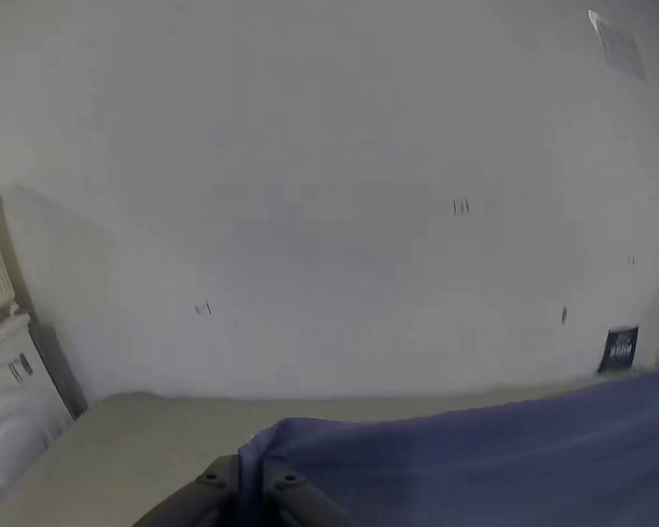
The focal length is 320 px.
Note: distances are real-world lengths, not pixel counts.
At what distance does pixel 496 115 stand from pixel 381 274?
1.514ft

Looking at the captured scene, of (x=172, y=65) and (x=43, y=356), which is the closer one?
(x=172, y=65)

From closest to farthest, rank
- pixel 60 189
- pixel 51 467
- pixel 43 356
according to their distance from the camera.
1. pixel 51 467
2. pixel 60 189
3. pixel 43 356

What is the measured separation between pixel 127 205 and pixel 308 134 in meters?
0.475

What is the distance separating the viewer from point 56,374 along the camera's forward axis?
832 millimetres

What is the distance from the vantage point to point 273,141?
655mm

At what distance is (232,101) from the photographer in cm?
62.9

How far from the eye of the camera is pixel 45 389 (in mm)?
668

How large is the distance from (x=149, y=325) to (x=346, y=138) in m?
0.709

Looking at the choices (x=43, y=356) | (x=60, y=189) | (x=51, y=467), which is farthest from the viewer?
(x=43, y=356)

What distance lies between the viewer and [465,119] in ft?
2.071

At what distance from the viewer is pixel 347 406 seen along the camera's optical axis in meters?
0.696

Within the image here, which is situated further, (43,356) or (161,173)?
(43,356)

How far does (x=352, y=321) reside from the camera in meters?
0.761

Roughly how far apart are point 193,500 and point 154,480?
1.976 ft

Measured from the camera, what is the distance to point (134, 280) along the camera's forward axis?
0.746m

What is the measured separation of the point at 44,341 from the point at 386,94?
1.336 m

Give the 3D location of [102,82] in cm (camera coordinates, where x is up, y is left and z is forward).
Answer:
(50.5, 52.5, 59.7)

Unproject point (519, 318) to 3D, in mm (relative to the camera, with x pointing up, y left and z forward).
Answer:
(-114, -502, 747)

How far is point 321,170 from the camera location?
67.2cm

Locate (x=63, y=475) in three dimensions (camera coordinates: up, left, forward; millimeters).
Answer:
(-453, 571, 408)

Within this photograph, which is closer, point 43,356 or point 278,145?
point 278,145

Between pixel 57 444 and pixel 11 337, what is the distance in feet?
1.241
